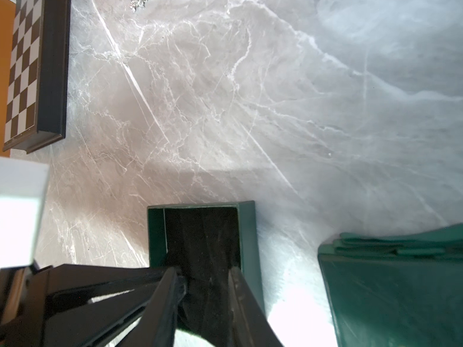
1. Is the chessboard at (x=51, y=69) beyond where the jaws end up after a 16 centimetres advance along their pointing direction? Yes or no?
yes
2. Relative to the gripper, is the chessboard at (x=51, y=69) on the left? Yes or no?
yes
